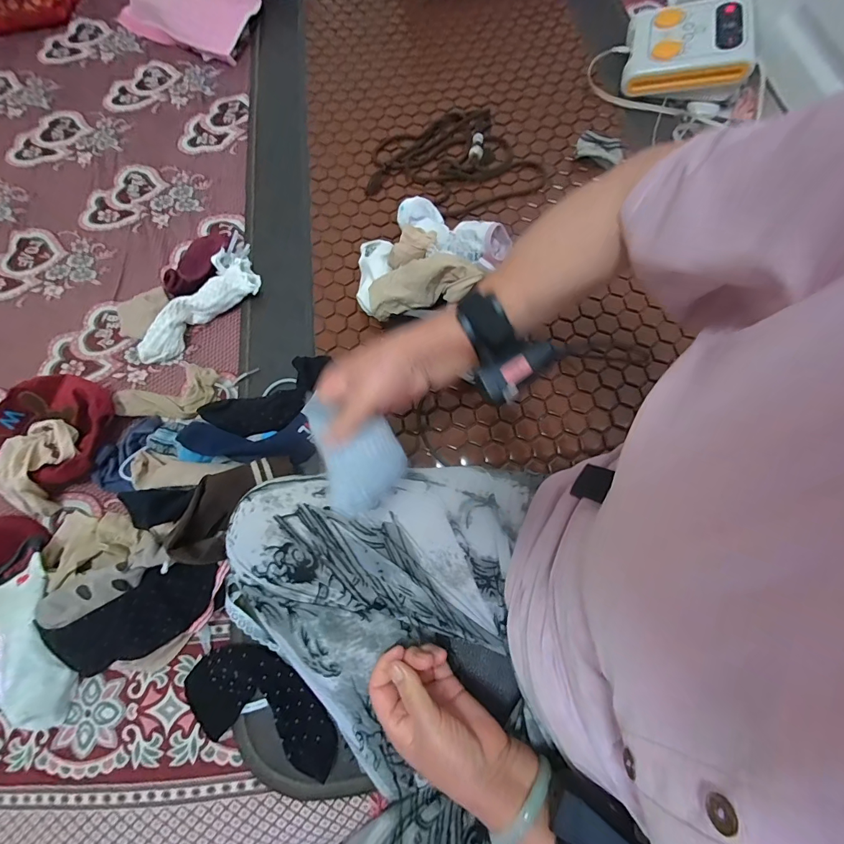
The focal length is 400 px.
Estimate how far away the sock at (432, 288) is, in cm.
53.3
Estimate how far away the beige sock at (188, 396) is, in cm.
58.5
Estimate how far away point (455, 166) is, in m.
0.71
